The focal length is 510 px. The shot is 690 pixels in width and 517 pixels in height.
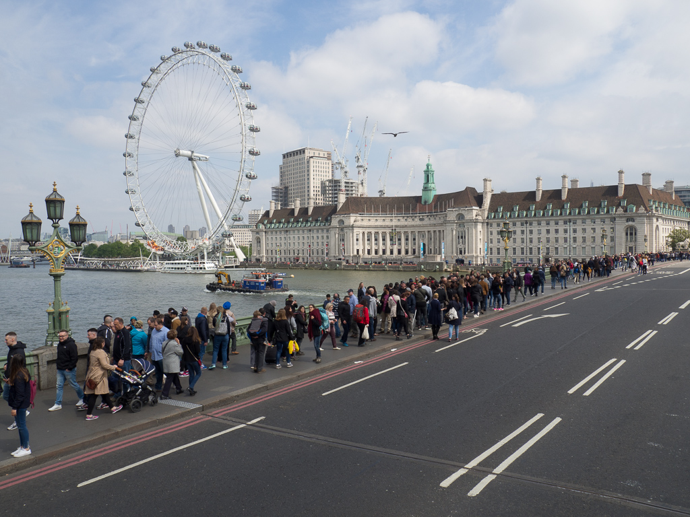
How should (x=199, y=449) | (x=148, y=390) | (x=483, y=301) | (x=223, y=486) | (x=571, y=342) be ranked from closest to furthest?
(x=223, y=486) → (x=199, y=449) → (x=148, y=390) → (x=571, y=342) → (x=483, y=301)

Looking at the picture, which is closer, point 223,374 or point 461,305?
point 223,374

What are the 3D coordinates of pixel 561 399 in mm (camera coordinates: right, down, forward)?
(4970, 3239, 11789)

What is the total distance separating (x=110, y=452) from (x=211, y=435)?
1.78m

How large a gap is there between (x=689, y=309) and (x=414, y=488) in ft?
82.3

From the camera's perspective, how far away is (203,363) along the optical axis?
1562 centimetres

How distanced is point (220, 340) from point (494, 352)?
29.4ft

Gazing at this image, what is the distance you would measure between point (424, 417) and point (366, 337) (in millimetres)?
7721

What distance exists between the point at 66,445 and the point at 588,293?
3481 centimetres

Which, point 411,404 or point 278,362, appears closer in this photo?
point 411,404

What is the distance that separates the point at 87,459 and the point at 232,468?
2.72 meters

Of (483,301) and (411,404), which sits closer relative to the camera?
(411,404)

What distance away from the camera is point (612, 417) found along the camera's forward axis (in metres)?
10.5

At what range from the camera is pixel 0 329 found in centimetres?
4022

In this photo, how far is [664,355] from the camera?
52.4 feet

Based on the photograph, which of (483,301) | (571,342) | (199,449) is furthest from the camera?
(483,301)

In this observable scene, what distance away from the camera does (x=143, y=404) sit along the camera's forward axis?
1170cm

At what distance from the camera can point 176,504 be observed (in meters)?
7.32

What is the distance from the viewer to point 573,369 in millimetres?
14477

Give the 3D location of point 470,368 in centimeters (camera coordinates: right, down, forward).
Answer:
(366, 321, 1496)

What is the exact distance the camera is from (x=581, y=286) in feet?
136

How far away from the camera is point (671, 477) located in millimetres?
7836

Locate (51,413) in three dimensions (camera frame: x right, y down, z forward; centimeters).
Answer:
(-628, 332, 1100)
